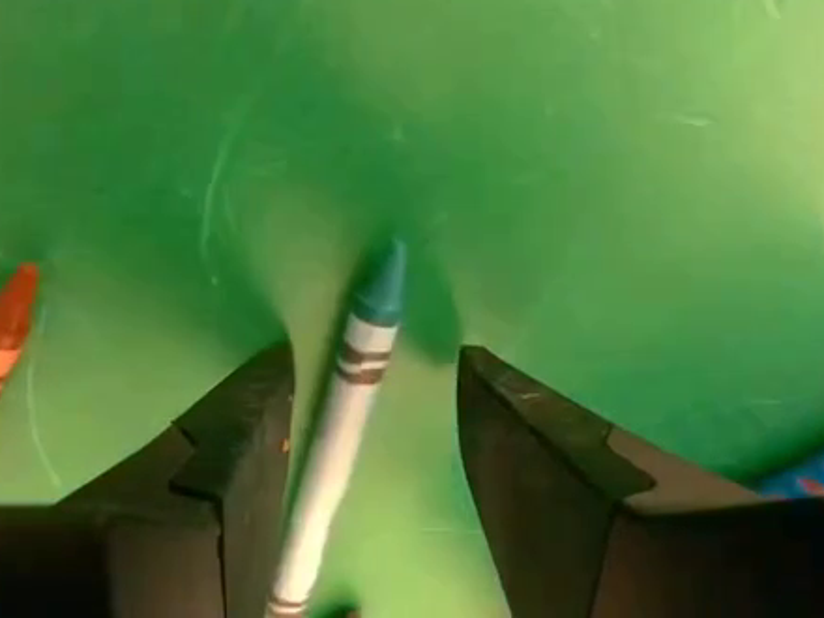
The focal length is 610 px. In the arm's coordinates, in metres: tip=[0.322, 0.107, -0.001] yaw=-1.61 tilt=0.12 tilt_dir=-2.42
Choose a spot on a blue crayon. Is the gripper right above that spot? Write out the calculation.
Blue crayon: at (341, 414)
Spot straight below the gripper: (387, 379)
Gap right in the image ≈ -0.009 m
Gap up in the image ≈ -0.003 m
Image right, in the arm's axes = (cos(yaw), sin(yaw)) = (cos(-1.61), sin(-1.61)) = (-0.039, -0.999)
Image up, in the arm's axes = (-sin(yaw), cos(yaw)) = (0.999, -0.039)
Move = gap right · image right + gap up · image up = -0.009 · (-0.039, -0.999) + (-0.003) · (0.999, -0.039) = (-0.003, 0.009) m
Target = tip + move = (0.322, 0.107) + (-0.003, 0.009) = (0.319, 0.116) m
Distance to move = √((-0.003)² + 0.009²) = 0.009 m
Lined up (within 0.02 m)? 0.009 < 0.02, so yes
